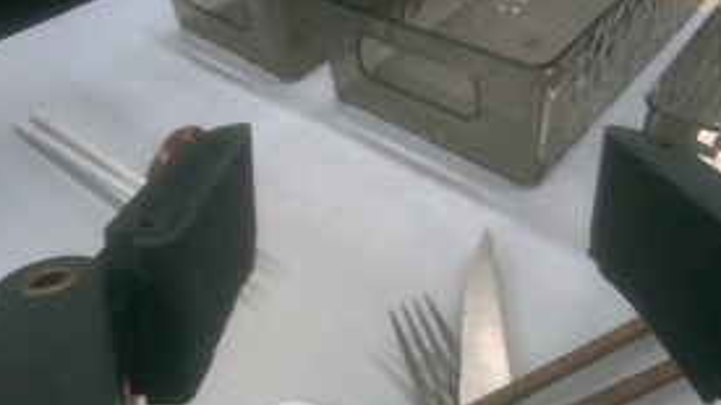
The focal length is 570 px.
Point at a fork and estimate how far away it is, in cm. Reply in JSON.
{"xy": [429, 340], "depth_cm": 23.6}
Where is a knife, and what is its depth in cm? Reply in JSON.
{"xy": [487, 372], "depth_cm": 21.2}
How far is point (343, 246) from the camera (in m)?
0.281
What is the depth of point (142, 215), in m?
0.070
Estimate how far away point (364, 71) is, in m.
0.339
